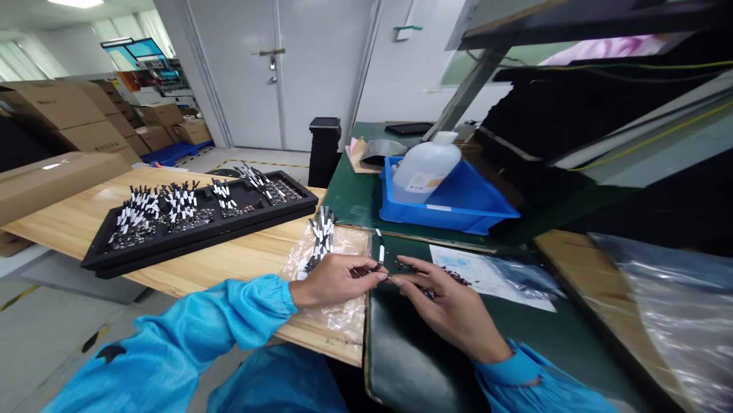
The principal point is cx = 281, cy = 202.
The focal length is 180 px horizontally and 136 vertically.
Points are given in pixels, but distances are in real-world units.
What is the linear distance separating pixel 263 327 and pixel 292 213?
28.6 centimetres

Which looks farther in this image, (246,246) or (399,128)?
(399,128)

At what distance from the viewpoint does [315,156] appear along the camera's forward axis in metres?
1.148

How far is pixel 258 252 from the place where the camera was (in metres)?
0.399

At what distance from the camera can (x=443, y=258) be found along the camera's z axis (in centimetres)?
35.9

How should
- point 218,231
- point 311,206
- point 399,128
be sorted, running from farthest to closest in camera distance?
point 399,128 → point 311,206 → point 218,231

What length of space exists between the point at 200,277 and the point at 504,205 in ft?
2.034

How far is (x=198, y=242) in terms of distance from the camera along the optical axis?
1.304 ft

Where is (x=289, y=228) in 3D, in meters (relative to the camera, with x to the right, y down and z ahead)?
(0.020, 0.087, 0.449)

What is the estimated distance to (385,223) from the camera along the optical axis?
1.394ft

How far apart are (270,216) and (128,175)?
743 mm

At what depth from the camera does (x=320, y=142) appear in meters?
1.077

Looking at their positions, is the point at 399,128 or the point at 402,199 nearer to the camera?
the point at 402,199

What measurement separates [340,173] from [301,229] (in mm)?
339

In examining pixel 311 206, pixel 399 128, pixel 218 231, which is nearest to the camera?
pixel 218 231

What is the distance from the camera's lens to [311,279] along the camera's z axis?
0.886 ft

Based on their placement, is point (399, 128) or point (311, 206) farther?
point (399, 128)

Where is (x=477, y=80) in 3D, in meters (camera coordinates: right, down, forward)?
(0.677, -0.553, 0.623)

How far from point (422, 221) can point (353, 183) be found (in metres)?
0.244

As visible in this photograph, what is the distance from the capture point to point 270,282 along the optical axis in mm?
274

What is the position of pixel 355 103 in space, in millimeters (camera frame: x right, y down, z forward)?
(735, -1286, 1793)

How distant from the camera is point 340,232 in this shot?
1.369ft

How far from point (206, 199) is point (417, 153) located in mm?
526
